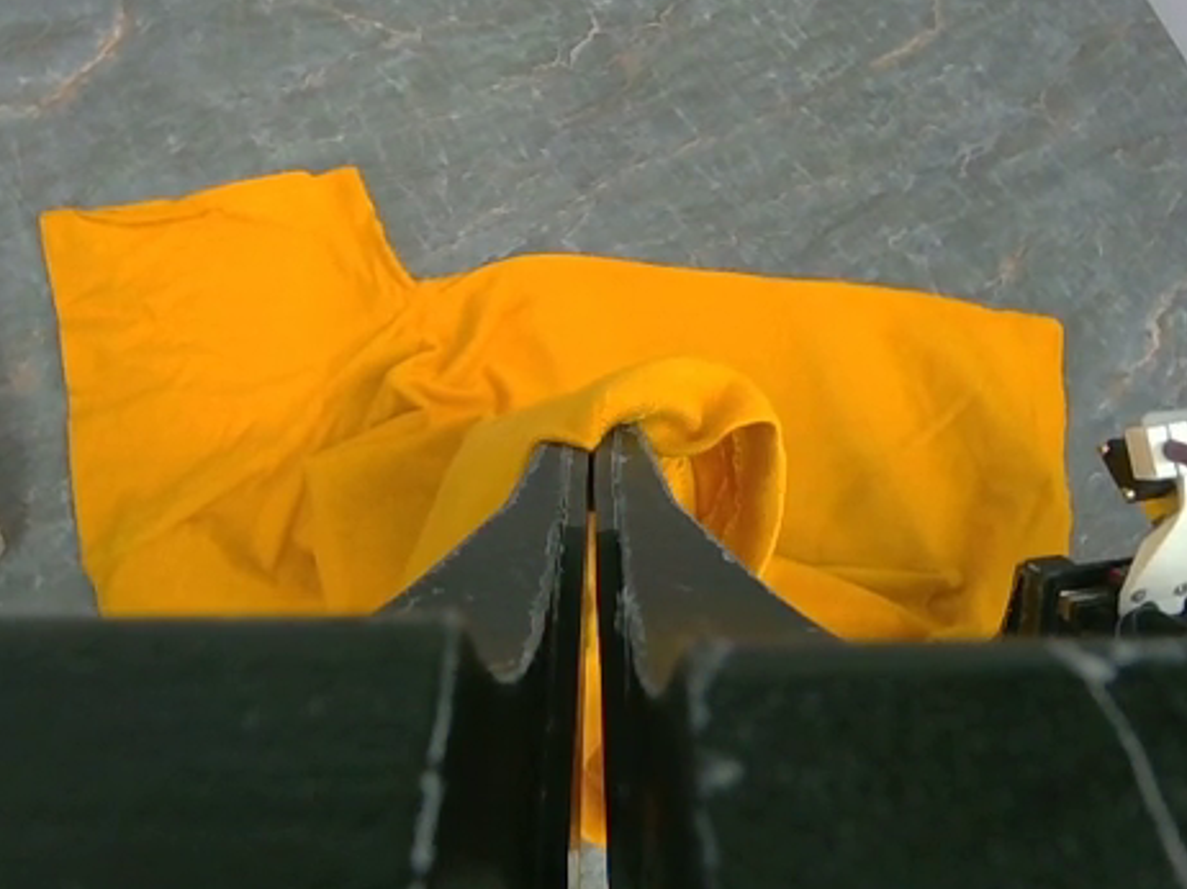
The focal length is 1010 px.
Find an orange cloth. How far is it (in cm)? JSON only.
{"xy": [301, 417], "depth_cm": 49.4}
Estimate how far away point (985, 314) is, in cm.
63.3
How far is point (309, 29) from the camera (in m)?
0.593
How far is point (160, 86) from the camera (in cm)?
55.2
